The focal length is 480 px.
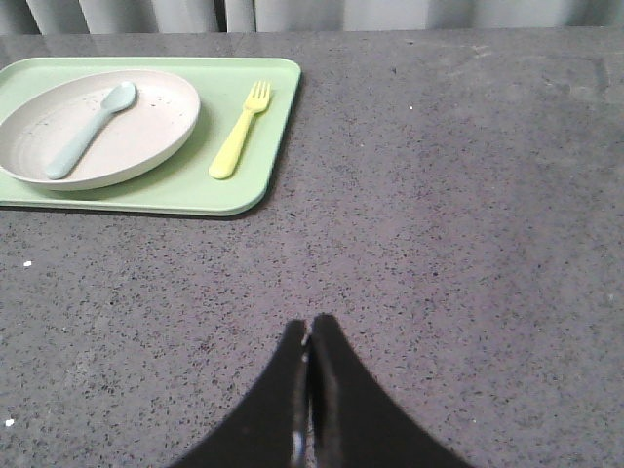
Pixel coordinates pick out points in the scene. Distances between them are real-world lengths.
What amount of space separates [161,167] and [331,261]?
19.9cm

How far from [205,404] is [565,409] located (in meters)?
0.205

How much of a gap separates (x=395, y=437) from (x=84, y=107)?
1.811 feet

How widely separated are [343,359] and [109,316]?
289 millimetres

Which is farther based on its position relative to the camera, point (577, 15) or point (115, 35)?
point (115, 35)

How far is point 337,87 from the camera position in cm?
54.1

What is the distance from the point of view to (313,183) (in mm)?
424

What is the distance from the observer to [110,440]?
0.276 m

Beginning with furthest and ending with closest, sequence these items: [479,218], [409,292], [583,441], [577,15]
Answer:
[577,15] → [479,218] → [409,292] → [583,441]

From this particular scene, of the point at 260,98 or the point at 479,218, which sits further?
the point at 260,98

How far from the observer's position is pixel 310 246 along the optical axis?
0.371 m

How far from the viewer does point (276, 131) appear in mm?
480

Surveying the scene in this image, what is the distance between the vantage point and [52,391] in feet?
0.983

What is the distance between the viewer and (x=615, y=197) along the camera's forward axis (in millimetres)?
386

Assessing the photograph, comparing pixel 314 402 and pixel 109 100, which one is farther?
pixel 109 100

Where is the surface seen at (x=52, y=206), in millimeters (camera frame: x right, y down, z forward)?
(-221, -14, 417)

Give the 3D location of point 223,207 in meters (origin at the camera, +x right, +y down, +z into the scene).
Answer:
(-0.069, -0.013, 0.388)

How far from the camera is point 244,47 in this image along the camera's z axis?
629mm

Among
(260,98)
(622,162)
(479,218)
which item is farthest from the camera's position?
(260,98)

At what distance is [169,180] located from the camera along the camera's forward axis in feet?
1.433

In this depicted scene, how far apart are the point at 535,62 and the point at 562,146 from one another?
0.530ft

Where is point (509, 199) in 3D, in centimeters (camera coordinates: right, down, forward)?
(16.3, -1.9, 39.3)

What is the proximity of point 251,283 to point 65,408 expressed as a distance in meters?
0.137
